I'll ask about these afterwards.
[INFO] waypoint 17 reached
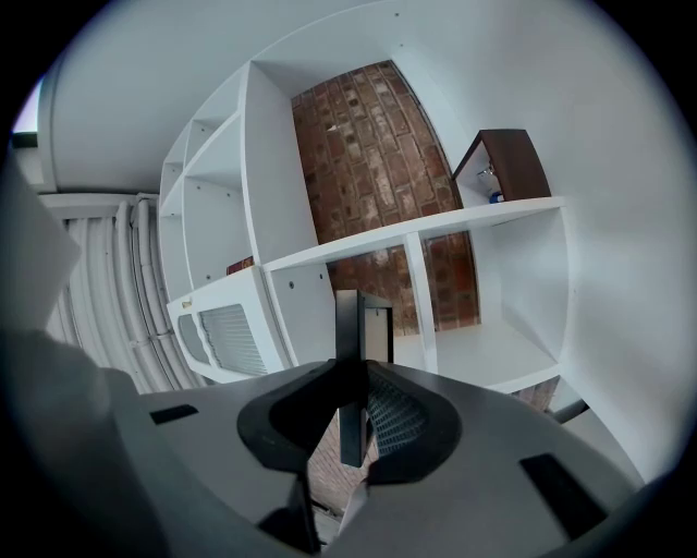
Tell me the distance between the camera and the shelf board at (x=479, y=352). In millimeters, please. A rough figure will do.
272 millimeters
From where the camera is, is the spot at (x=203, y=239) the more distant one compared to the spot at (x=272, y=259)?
Yes
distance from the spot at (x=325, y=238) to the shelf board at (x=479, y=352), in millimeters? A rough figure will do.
537 millimeters
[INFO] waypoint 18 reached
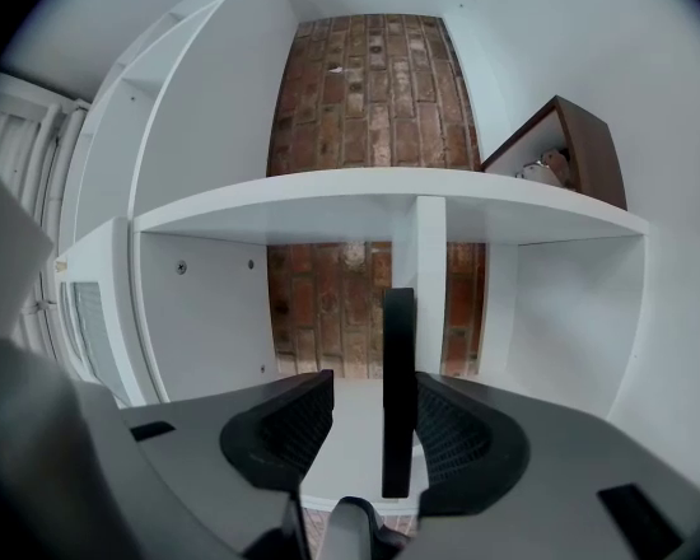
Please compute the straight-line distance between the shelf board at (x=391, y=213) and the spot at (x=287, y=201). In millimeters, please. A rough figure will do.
69 millimeters
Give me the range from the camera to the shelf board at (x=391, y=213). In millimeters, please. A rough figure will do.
127 millimeters
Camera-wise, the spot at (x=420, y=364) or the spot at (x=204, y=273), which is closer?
The spot at (x=420, y=364)
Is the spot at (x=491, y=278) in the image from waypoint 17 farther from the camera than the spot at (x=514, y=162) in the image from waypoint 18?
Yes
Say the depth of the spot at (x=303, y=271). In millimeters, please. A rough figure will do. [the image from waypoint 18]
419 millimeters
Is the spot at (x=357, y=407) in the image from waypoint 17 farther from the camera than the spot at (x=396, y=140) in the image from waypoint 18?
No
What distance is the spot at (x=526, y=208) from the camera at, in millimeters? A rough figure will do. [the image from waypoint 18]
85 millimeters
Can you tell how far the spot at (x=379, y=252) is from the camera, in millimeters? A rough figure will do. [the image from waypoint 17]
508 millimeters
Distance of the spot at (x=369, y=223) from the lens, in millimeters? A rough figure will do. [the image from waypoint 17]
499 millimeters
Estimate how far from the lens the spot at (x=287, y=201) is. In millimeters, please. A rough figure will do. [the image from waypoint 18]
102 millimeters
